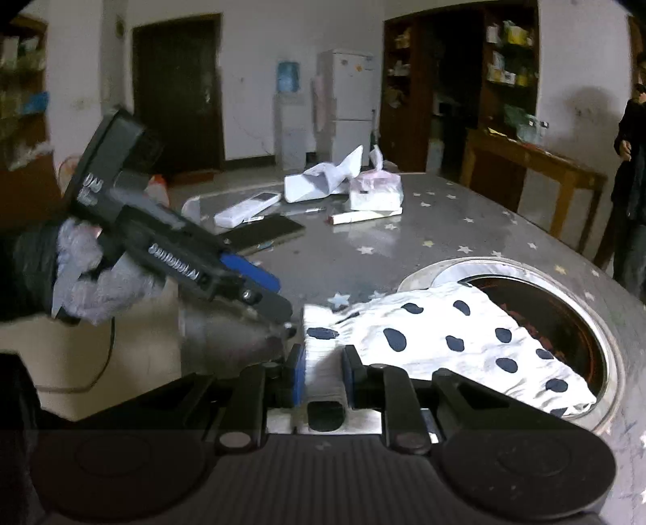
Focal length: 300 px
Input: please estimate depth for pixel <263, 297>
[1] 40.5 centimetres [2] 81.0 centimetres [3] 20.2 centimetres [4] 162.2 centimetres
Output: 3
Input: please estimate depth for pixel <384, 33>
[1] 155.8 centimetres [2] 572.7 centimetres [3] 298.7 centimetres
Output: 3
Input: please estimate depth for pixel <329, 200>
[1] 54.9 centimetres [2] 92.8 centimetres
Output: 1
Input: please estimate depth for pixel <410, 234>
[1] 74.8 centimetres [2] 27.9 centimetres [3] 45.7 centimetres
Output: 3
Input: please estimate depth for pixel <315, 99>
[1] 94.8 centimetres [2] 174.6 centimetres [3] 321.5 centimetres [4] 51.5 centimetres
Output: 3
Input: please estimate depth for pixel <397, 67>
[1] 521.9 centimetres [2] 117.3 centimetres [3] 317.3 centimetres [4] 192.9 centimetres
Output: 3
